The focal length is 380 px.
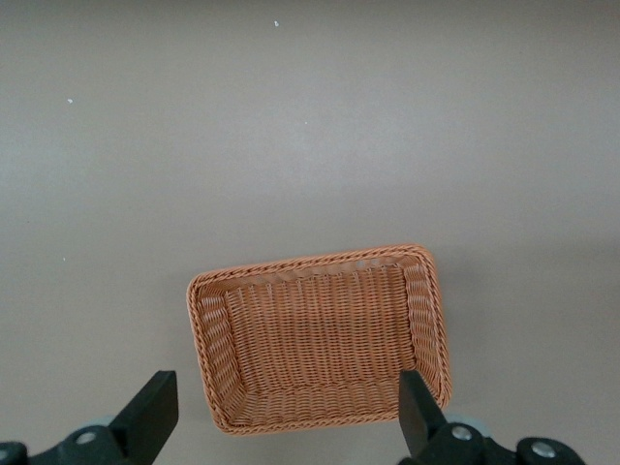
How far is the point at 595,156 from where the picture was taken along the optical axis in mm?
526

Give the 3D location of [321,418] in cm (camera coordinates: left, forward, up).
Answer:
(-1.1, 52.4, -25.6)

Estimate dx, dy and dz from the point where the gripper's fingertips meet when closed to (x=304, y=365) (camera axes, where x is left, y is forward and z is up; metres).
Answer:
(0.002, 0.413, -0.136)

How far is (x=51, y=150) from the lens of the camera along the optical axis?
57.3 cm

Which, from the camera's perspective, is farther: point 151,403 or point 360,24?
point 360,24

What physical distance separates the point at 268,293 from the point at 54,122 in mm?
418

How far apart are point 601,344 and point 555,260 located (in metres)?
0.146

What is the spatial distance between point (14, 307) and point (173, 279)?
0.273m

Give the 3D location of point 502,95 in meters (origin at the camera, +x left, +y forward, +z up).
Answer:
(-0.267, 0.525, 0.199)

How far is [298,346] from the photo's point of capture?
574 mm

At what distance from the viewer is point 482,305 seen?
0.558 m

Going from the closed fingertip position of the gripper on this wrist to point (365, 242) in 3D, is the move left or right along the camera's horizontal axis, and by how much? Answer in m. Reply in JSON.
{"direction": "right", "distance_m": 0.089}

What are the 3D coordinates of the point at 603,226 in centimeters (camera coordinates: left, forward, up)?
(-41.7, 53.5, 1.5)

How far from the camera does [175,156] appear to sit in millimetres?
563

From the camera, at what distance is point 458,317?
22.12 inches

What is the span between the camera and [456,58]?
0.524 m

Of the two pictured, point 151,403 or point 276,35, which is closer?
point 151,403

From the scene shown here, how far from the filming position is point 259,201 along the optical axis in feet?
1.844

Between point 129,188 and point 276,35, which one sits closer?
point 276,35

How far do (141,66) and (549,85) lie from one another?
586mm

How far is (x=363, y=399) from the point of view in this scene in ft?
1.780

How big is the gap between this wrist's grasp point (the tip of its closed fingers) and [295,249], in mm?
405

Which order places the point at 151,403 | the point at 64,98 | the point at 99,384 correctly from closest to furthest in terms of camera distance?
the point at 151,403, the point at 64,98, the point at 99,384

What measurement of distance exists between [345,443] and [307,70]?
0.573 m

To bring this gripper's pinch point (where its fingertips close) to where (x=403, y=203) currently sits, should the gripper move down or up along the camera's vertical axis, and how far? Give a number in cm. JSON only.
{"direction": "up", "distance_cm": 11.0}

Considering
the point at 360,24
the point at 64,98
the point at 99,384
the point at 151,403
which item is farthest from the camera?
the point at 99,384

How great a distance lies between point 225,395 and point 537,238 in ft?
1.673
